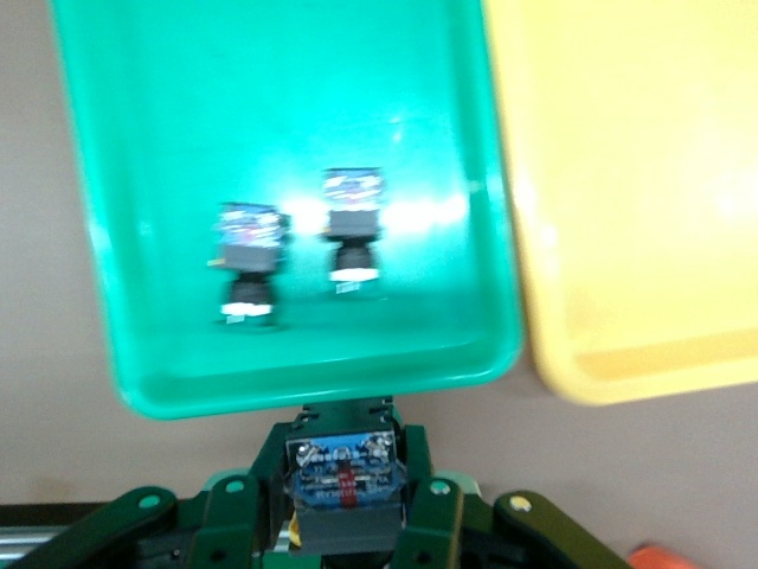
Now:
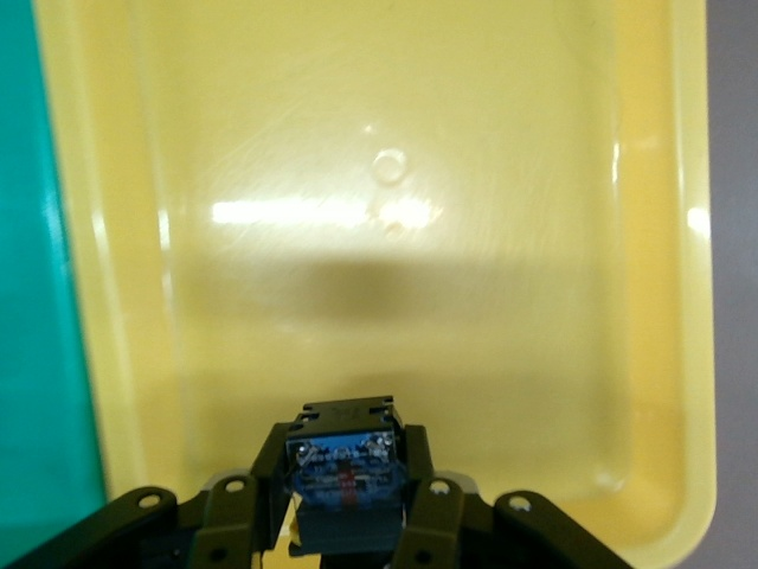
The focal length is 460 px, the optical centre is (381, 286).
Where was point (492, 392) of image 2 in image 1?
out of view
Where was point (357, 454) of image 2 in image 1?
moved
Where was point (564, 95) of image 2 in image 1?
out of view
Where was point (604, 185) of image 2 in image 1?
out of view
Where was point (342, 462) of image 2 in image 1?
moved
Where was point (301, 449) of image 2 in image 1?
moved
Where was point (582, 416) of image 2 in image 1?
out of view
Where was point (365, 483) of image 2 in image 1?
moved
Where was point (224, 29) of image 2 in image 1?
out of view
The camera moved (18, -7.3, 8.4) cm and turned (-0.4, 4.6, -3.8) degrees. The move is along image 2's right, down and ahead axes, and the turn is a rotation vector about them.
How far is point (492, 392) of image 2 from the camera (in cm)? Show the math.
Match in image 1: out of view, so can't triangulate
Depth ≈ 22.4 cm
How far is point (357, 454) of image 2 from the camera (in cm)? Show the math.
Match in image 1: it moved, so can't triangulate
Depth ≈ 13.7 cm
